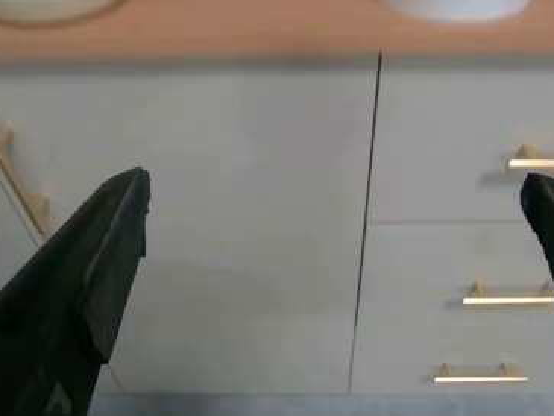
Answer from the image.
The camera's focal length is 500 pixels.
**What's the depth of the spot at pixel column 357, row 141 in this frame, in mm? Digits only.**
426

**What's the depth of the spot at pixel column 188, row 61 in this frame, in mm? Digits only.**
378

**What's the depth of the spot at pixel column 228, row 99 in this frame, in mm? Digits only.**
400

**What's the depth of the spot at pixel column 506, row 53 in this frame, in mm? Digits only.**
356

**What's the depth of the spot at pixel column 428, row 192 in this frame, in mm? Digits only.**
465

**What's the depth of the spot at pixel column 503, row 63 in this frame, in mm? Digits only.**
362

